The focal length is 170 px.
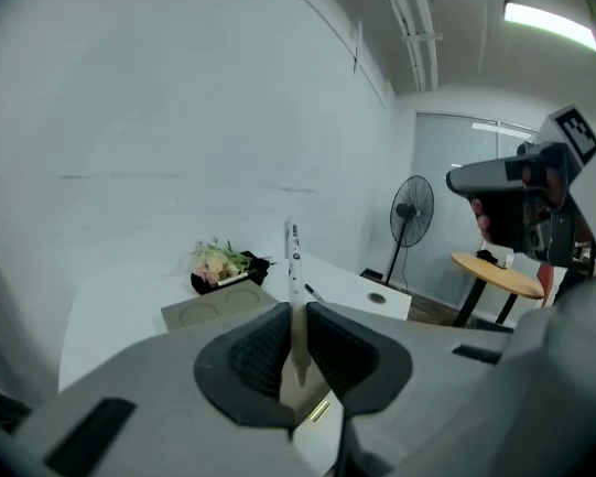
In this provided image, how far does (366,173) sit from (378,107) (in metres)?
0.773

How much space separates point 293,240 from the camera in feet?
0.455

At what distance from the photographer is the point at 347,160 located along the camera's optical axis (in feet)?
3.625

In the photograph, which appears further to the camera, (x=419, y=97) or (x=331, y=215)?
(x=419, y=97)

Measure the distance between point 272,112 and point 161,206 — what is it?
1.756 feet

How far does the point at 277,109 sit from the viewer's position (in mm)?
561

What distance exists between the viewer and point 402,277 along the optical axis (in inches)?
84.87

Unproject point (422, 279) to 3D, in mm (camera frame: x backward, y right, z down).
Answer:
(-1996, 1716, 596)

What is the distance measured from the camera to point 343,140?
99.2cm

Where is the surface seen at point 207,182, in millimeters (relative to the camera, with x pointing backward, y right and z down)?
(-475, -292, -177)

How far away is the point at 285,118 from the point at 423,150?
2.186m

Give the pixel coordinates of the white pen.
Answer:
(291, 262)

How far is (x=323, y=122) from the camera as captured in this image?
79.2cm

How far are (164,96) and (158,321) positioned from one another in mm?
584

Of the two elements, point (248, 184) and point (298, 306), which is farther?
point (248, 184)

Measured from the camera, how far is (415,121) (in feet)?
5.543

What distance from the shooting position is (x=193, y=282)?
429mm

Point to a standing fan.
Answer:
(413, 201)

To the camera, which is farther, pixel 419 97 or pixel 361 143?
pixel 419 97
